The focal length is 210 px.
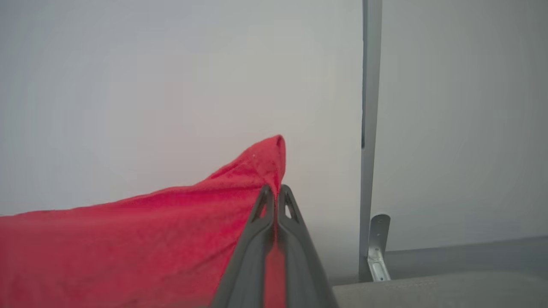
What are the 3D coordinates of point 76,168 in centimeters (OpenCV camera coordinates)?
(-34.0, 2.5, 35.8)

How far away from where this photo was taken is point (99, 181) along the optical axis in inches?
14.70

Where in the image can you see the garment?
(129,239)

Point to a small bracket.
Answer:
(376,244)

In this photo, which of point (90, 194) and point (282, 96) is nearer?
point (282, 96)

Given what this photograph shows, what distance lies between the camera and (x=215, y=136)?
1.080ft

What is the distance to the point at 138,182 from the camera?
0.376 meters

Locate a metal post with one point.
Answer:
(370, 128)

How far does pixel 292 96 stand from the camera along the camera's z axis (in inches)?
11.75

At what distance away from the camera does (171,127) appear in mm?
322

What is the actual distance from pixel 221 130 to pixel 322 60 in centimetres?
17.5

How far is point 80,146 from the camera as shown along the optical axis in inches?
13.21

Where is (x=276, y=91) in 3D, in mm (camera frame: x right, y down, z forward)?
(5, -86, 295)

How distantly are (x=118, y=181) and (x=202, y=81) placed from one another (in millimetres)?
247

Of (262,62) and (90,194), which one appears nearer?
(262,62)

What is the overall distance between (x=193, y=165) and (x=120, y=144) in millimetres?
118

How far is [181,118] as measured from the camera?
314 millimetres

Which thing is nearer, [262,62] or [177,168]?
[262,62]

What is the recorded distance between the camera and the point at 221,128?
0.322 m

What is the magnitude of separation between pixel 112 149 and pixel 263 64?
28.0 centimetres
